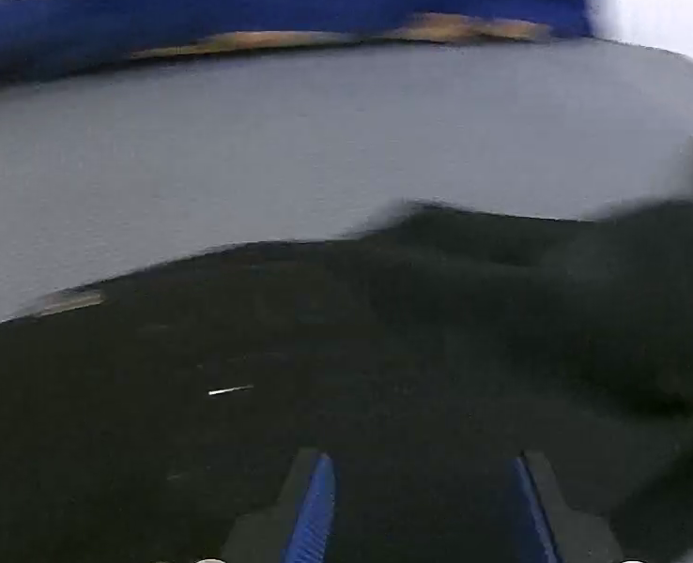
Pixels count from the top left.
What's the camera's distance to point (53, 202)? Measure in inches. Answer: 12 in.
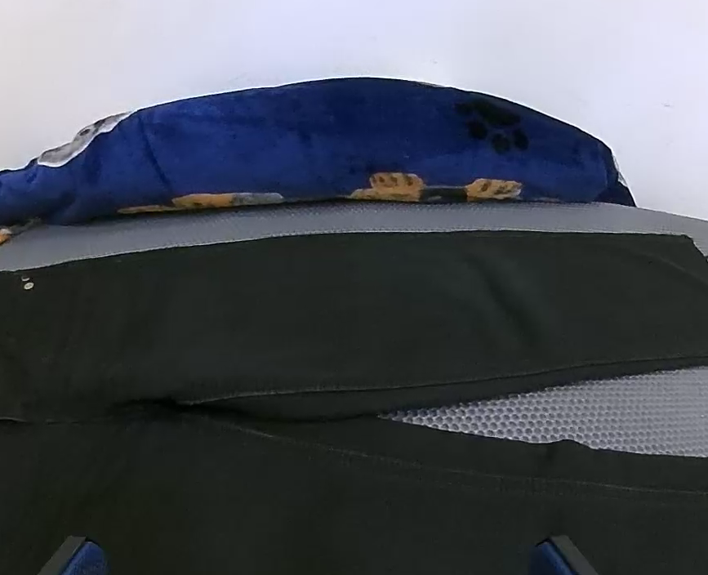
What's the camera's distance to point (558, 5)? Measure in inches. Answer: 19 in.
